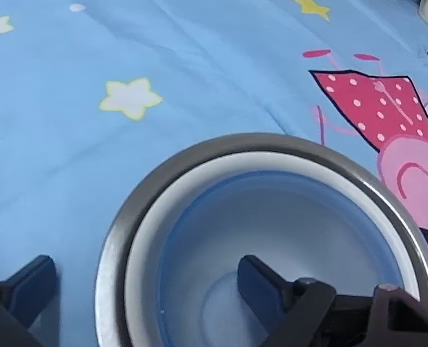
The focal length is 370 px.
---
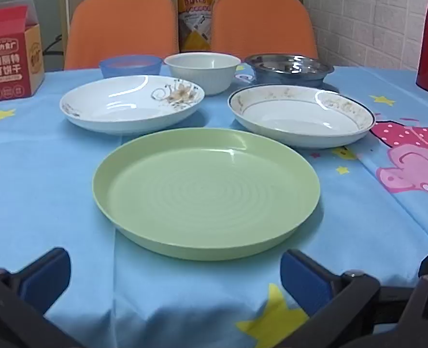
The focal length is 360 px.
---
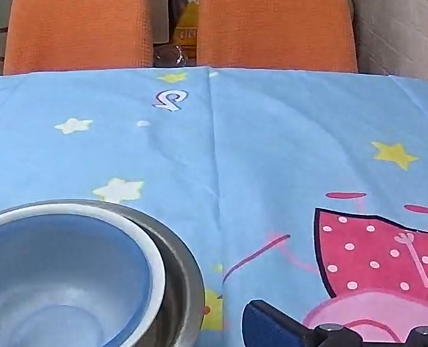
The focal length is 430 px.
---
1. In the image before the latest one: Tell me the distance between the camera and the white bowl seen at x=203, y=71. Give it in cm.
approx. 48.1 centimetres
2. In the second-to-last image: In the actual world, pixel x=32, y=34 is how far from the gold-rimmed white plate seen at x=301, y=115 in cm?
approx. 44.4 centimetres
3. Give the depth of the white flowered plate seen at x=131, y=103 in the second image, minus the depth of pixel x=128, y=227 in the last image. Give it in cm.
30.0 centimetres
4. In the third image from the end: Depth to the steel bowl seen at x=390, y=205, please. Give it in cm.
approx. 14.4 centimetres
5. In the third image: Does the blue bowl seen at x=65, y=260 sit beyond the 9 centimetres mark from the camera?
yes
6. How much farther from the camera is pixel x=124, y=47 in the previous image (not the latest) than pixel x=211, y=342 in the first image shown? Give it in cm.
87.8 centimetres
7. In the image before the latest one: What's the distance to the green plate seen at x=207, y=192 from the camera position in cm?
approx. 29.3 centimetres
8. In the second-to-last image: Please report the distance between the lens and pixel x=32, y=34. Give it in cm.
approx. 51.1 centimetres
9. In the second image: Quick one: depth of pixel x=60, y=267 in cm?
approx. 11.8 centimetres
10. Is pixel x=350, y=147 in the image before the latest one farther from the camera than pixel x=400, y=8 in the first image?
no
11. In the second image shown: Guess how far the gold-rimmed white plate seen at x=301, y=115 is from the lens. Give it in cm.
approx. 44.9 centimetres
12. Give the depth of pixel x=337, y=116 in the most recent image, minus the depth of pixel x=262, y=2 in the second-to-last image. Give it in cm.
-64.8 centimetres
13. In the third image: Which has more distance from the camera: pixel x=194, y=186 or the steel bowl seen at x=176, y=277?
pixel x=194, y=186
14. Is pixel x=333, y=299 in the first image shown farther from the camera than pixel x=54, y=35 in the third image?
no
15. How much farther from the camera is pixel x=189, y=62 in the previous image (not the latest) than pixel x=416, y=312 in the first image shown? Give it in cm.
48.0 centimetres
